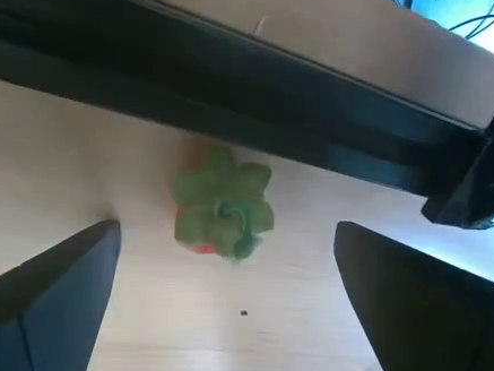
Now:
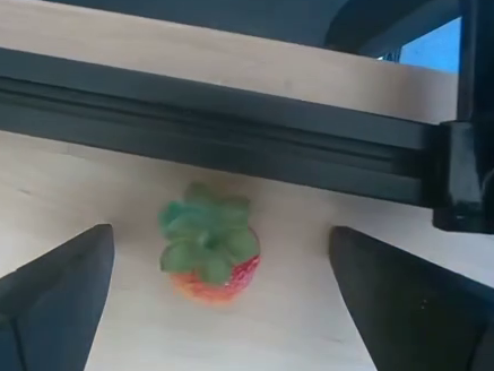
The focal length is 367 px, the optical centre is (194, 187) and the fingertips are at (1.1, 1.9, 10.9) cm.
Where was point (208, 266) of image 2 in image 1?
[224, 237]
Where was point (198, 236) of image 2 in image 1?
[214, 204]
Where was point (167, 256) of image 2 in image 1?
[182, 223]
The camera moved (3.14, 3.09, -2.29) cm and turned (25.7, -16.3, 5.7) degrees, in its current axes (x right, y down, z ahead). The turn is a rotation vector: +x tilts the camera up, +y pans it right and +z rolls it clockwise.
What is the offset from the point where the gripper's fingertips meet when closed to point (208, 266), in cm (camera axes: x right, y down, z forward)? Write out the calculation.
Match in image 1: (224, 237)
Lens distortion: small
Corrected for the turn = (224, 237) rotated by (-25.7, 16.3, -5.7) degrees = (370, 432)
Shift in y = 432 - 266 = 166 px
Pixels from centre = 432 - 187 = 245 px
Depth = (focal length · move down - pixels from centre · move ahead) / shift = (367 · 3.09 - 245 · (-2.29)) / 166 = (1134.03 - (-561.05)) / 166 = 1695.08 / 166 = 10.2 cm
Right of the camera = (x - centre x) · depth / focal length = (208 - 194) · 10.2 / 367 = 0.4 cm
Down from the camera = (y - centre y) · depth / focal length = (266 - 187) · 10.2 / 367 = 2.2 cm
Offset = (right, down, depth) - fingertips = (0.4, 2.2, 10.2) - (1.1, 1.9, 10.9) = (-0.7, 0.3, -0.7) cm
Would closing now pinch that exact spot? yes
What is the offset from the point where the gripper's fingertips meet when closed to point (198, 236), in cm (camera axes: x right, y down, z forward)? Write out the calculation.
Match in image 1: (214, 204)
Lens distortion: small
Corrected for the turn = (214, 204) rotated by (-25.7, 16.3, -5.7) degrees = (347, 385)
Shift in x = 347 - 198 = 149 px
Pixels from centre = 347 - 194 = 153 px
Depth = (focal length · move right - pixels from centre · move ahead) / shift = (367 · 3.14 - 153 · (-2.29)) / 149 = (1152.38 - (-350.37)) / 149 = 1502.75 / 149 = 10.1 cm
Right of the camera = (x - centre x) · depth / focal length = (198 - 194) · 10.1 / 367 = 0.1 cm
Down from the camera = (y - centre y) · depth / focal length = (236 - 187) · 10.1 / 367 = 1.3 cm
Offset = (right, down, depth) - fingertips = (0.1, 1.3, 10.1) - (1.1, 1.9, 10.9) = (-1.0, -0.6, -0.8) cm
Would closing now pinch that exact spot? yes
